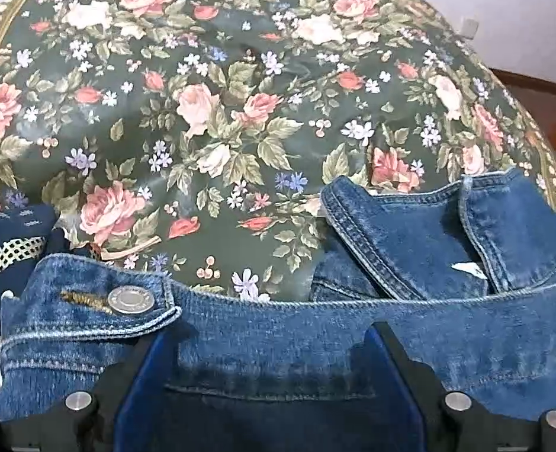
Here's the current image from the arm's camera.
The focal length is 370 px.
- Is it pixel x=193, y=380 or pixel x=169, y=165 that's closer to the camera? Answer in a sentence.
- That would be pixel x=193, y=380.
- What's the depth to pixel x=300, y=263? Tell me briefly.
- Depth: 208 mm.
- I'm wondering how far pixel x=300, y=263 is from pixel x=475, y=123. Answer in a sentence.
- The distance is about 252 mm.
